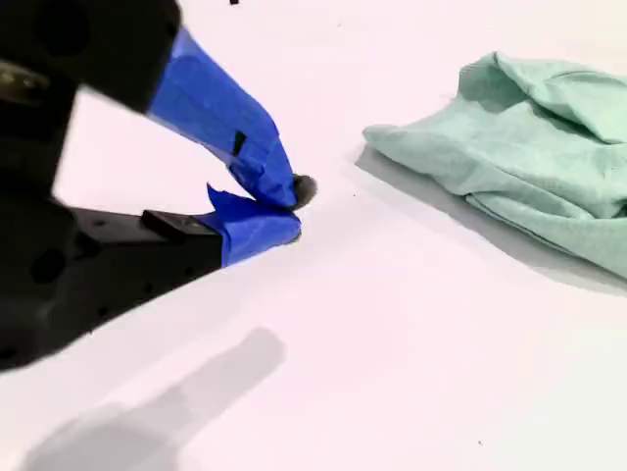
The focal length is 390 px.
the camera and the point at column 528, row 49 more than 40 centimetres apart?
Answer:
No
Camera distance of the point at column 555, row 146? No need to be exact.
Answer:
17 centimetres
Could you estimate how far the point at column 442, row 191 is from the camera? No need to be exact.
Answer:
18 centimetres
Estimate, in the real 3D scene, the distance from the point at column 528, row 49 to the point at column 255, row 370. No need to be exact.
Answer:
28 centimetres
